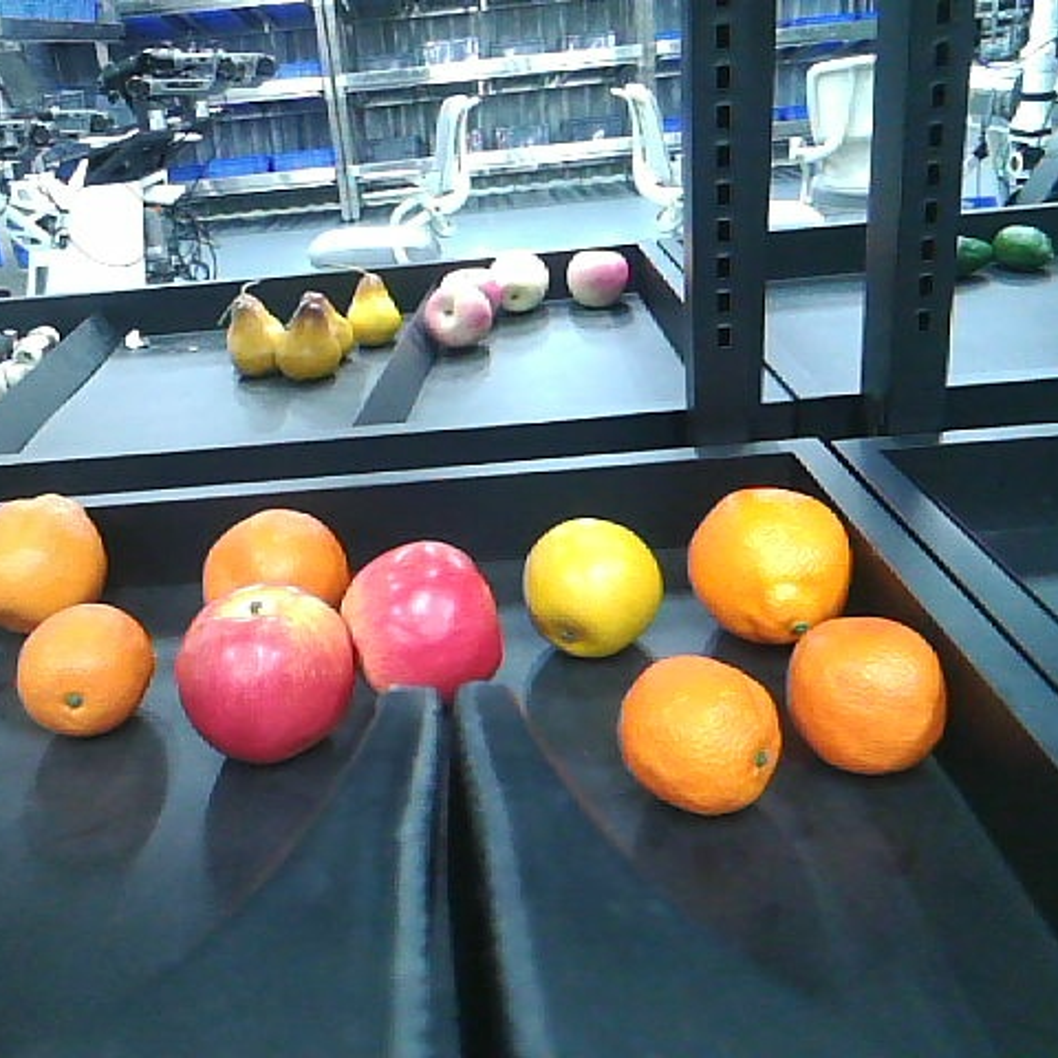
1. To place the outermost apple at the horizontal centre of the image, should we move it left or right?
Right
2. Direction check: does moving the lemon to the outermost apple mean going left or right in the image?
Left
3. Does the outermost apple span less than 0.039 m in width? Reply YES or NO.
NO
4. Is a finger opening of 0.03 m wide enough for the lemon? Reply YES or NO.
NO
